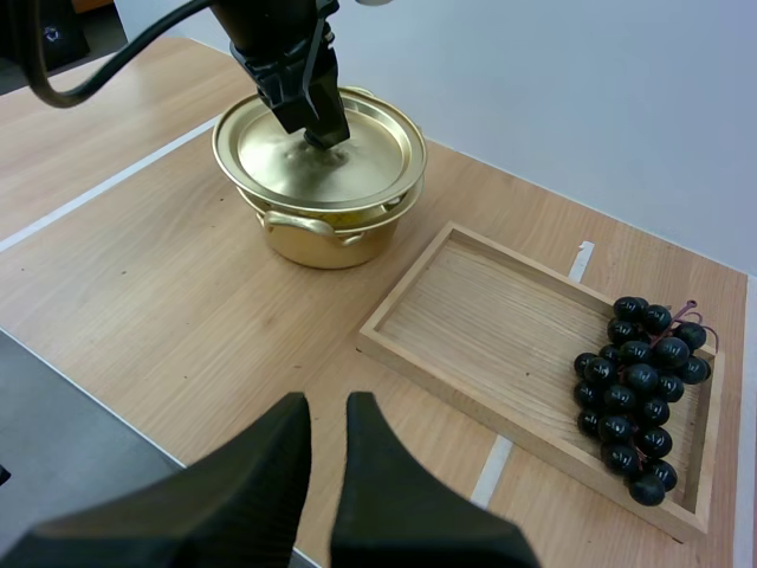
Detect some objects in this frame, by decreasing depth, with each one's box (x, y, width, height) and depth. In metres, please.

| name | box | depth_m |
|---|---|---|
| wooden tray | [358, 224, 366, 317] | 0.385 |
| gold pot | [213, 88, 213, 181] | 0.340 |
| black grape bunch | [574, 297, 145, 209] | 0.311 |

